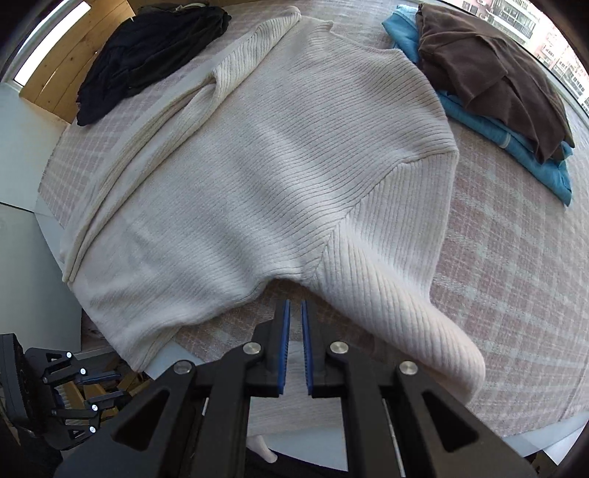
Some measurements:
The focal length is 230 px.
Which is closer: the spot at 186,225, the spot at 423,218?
the spot at 423,218
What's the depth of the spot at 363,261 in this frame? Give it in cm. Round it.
14 cm
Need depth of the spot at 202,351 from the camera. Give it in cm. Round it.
18 cm
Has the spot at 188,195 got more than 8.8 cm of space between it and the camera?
yes
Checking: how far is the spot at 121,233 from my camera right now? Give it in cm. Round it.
20 cm
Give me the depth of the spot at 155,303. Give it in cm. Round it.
18 cm
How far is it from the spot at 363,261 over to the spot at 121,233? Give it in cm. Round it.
25 cm
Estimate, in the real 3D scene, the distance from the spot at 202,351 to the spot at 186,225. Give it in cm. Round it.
12 cm
